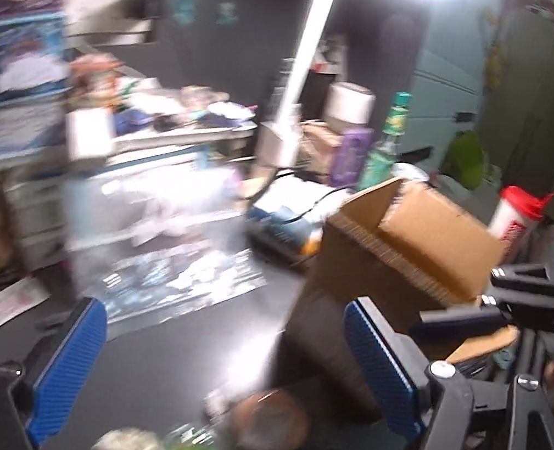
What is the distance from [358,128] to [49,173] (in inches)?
21.89

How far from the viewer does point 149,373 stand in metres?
0.29

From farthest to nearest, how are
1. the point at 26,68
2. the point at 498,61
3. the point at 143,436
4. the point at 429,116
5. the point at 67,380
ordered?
the point at 498,61 > the point at 429,116 > the point at 26,68 > the point at 143,436 > the point at 67,380

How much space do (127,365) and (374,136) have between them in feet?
2.06

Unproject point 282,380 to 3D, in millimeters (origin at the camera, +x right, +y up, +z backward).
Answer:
(10, -162, -325)

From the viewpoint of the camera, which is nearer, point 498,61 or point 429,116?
point 429,116

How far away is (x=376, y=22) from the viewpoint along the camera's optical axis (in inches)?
23.40

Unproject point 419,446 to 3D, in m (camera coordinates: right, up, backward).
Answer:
(0.032, -0.046, -0.055)

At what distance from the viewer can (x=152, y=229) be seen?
35.7 cm

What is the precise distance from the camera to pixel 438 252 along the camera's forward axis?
0.36 meters

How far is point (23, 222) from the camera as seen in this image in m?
0.29

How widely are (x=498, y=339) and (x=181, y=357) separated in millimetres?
301

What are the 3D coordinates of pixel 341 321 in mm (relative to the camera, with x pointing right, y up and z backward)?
(61, -89, -300)

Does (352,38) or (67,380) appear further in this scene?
(352,38)

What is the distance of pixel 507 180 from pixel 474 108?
1.01 m

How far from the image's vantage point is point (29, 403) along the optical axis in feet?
0.18

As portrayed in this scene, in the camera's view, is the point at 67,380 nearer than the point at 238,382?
Yes

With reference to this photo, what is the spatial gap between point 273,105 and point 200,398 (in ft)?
1.70

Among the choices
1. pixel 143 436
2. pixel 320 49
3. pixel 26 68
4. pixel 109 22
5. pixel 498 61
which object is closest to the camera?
pixel 143 436

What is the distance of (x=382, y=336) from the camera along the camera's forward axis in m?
0.10

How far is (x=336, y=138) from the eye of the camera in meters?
0.65

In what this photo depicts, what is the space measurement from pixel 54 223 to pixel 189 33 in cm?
37.2

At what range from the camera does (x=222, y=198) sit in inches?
16.59
